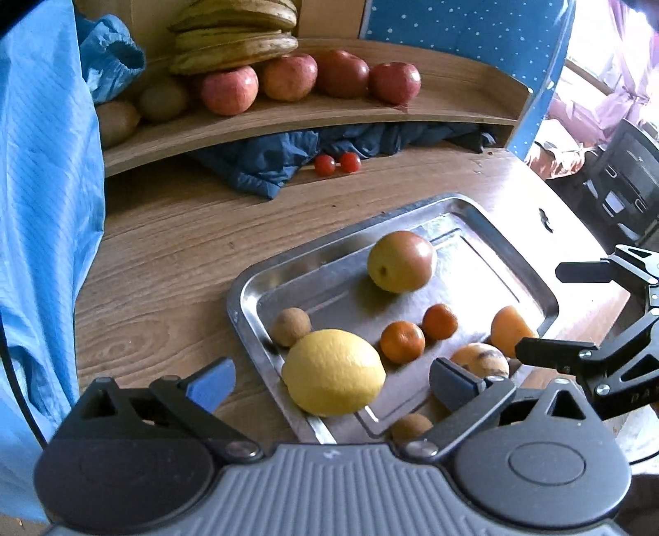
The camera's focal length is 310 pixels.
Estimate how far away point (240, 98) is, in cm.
25.1
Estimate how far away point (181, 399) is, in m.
0.078
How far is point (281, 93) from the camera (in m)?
0.287
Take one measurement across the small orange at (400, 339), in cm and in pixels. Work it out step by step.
True span ≈ 3.2 cm
Opposite edges: (392, 322), (411, 360)
Span in pixels = √((411 − 392)² + (360 − 322)²) = 42 px
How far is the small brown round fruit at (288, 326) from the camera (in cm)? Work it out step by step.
True span ≈ 3.1 cm
Opposite edges: (272, 339), (306, 313)
Span in pixels = √((306 − 272)² + (339 − 313)²) = 43 px
Distance = focal length × true span ÷ span in pixels = 310 × 3.1 ÷ 43 = 22.3 cm
